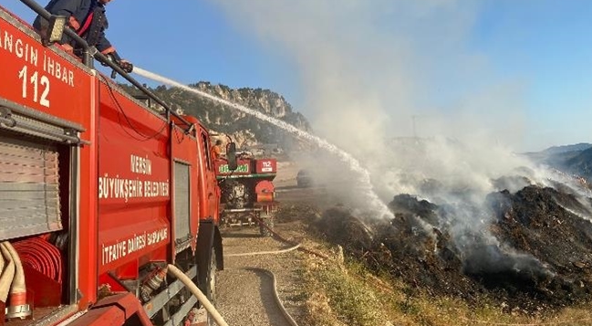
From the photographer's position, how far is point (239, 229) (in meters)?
18.4

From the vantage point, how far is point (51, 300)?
2915 mm

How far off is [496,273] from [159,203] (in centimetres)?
1409

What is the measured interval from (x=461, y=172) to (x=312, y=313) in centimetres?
2497

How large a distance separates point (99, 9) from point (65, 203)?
10.3 ft

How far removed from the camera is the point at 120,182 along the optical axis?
398 centimetres

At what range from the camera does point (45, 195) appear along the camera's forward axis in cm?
286

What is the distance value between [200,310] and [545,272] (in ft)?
41.7

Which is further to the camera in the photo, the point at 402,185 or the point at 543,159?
the point at 543,159

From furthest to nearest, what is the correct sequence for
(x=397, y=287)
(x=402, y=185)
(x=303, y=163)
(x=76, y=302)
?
(x=303, y=163) > (x=402, y=185) > (x=397, y=287) > (x=76, y=302)

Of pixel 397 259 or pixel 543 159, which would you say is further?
pixel 543 159

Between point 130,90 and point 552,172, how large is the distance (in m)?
28.7

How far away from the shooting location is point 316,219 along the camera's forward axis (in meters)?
19.7

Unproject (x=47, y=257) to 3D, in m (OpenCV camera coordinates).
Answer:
(-1.41, 0.54, 2.89)

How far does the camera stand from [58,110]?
2917 mm

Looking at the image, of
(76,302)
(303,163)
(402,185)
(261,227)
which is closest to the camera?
(76,302)

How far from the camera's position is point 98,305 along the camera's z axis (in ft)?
10.5

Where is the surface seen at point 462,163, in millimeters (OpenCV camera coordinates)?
(10359, 58, 31712)

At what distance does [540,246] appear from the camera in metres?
18.1

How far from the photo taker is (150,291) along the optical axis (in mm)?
4825

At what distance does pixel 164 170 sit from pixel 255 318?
11.4ft

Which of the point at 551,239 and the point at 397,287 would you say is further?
the point at 551,239

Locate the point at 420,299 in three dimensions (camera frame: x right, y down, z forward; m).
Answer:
(2.96, 3.24, 12.08)
